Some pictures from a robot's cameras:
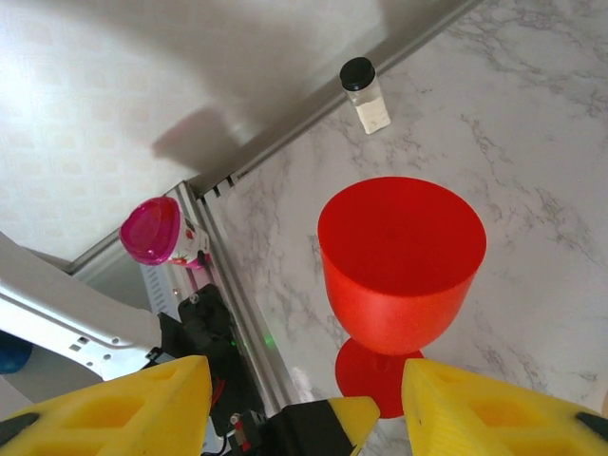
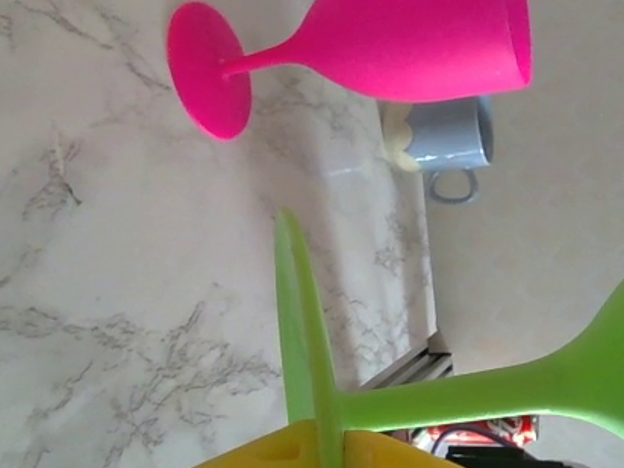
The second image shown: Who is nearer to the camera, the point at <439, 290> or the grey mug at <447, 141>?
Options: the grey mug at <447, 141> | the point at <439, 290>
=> the grey mug at <447, 141>
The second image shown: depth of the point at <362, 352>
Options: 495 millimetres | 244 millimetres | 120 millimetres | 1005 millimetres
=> 495 millimetres
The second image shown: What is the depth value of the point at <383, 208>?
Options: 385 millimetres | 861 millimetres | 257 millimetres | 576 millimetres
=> 576 millimetres
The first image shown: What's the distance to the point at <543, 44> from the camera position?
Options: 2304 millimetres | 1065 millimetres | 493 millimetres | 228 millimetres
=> 493 millimetres
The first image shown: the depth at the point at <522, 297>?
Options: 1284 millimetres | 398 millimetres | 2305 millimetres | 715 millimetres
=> 398 millimetres
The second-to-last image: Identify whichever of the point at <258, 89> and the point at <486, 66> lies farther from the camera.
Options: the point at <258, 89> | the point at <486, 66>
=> the point at <258, 89>
